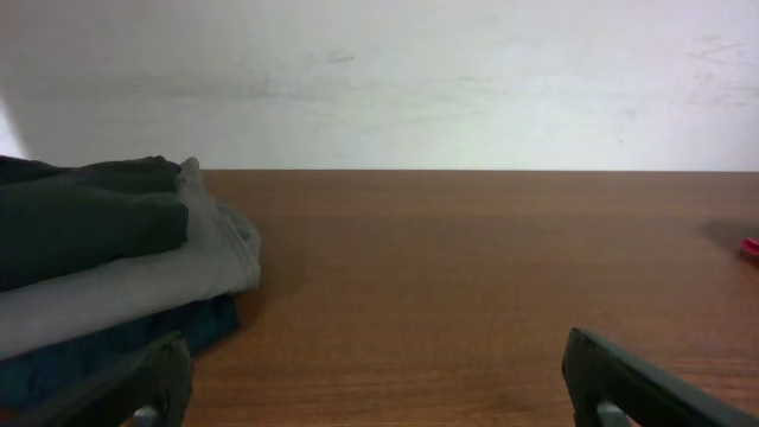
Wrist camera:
Scanning the photo from its left edge to its right, does the centre come before or after the fabric at (38, 373)?
(A) before
(B) after
-> (B)
Does the part of the cloth at (88, 215) fall inside the right half of the frame?
(A) no
(B) yes
-> (A)
